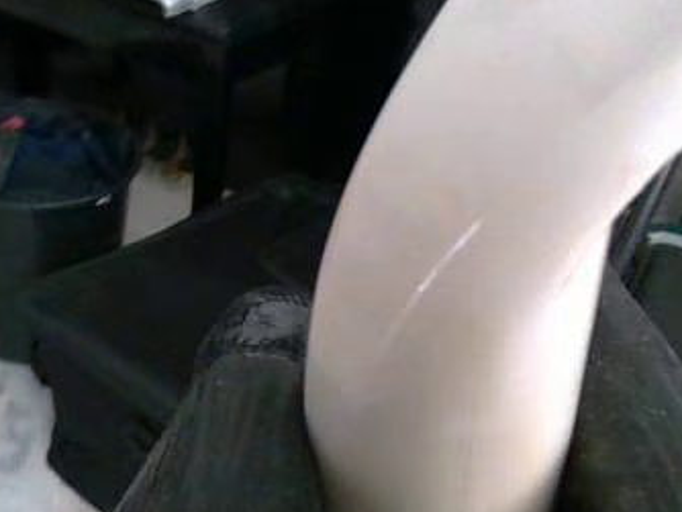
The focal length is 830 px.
Of the pair the spot at pixel [101, 384] and the spot at pixel [660, 72], the one farther out is the spot at pixel [101, 384].
Looking through the camera, the spot at pixel [587, 406] is about 6 centimetres away.
The range from the camera to the spot at pixel [419, 498] is 6 centimetres.
The spot at pixel [9, 339] has a depth from the camera of 100 centimetres.
Measured from the camera, the spot at pixel [354, 431] is 6 centimetres away.
